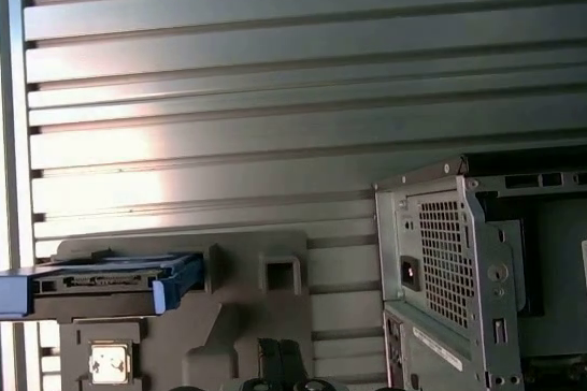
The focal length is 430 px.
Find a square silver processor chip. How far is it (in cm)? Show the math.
Location: (108, 362)
Edge pixels: (89, 363), (129, 363)
Apparent size = 129 - 89 = 40 px
Physical size ~ 3.4 cm
Depth = focal length * physical size / apparent size = 430 * 3.4 / 40 = 36.5 cm
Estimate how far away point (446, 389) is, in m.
0.24
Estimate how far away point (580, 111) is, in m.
0.37
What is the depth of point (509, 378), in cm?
19.3
